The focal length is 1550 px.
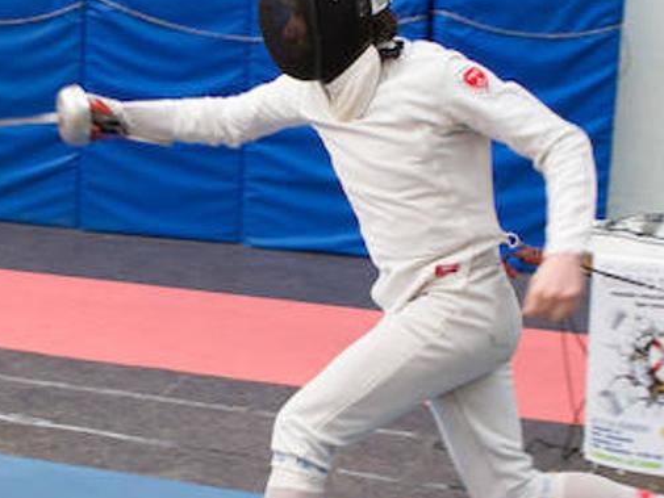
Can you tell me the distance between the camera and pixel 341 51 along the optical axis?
2992 millimetres

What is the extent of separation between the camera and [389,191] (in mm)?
3045

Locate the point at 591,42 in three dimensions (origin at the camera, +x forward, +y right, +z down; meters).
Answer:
(8.10, 1.27, -1.03)

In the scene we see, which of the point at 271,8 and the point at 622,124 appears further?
the point at 622,124

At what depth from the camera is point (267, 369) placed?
18.6 ft

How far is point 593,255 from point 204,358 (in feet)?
6.60

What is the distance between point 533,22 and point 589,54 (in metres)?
0.32

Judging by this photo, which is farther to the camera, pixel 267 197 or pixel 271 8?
pixel 267 197

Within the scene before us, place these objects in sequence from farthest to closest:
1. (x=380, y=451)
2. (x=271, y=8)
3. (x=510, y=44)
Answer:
1. (x=510, y=44)
2. (x=380, y=451)
3. (x=271, y=8)

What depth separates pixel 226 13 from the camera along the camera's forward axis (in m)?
8.47

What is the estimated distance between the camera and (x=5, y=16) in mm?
8961

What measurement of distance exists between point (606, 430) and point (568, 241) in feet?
4.45

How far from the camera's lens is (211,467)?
14.5 feet

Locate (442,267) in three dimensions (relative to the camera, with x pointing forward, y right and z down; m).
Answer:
(3.02, 0.21, 0.04)

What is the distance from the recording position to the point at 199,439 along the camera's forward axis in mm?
4688

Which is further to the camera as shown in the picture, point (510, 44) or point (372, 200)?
point (510, 44)

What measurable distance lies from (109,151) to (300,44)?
596 centimetres

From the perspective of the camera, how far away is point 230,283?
7438mm

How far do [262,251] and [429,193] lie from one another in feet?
18.0

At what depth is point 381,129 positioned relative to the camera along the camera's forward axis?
3020 mm

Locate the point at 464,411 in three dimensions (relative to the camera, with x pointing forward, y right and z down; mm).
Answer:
(3122, 256, 322)

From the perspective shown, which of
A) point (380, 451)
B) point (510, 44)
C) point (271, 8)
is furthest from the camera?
point (510, 44)

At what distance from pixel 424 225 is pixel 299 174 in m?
5.47
